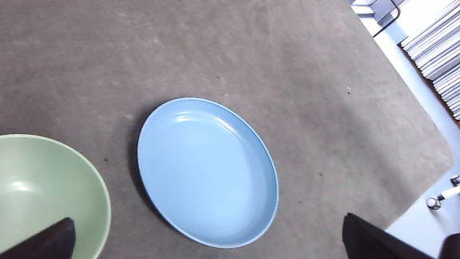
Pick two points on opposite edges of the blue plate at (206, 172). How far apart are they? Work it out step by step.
Actual span: about 20.0 cm
Edges: (149, 114), (266, 231)
Span in the image = sqrt((266 - 149)^2 + (231 - 114)^2) = 165 px
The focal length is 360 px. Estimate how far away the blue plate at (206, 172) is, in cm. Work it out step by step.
Depth = focal length * actual span / span in the image = 360 * 20.0 / 165 = 43.6 cm
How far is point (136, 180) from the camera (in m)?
0.41
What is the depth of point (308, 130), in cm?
63.3
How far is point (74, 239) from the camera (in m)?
0.12
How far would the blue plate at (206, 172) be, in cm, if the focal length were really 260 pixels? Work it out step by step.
Depth = focal length * actual span / span in the image = 260 * 20.0 / 165 = 31.5 cm
